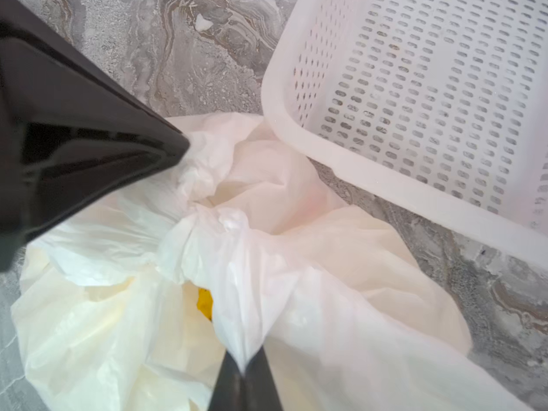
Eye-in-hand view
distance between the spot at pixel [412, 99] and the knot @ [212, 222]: 10 inches
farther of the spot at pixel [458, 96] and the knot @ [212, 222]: the spot at pixel [458, 96]
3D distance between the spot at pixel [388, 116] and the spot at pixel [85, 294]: 11 inches
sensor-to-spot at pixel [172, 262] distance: 4 inches
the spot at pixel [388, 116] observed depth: 11 inches
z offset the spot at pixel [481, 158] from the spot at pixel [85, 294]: 6 inches
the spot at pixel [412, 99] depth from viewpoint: 12 inches
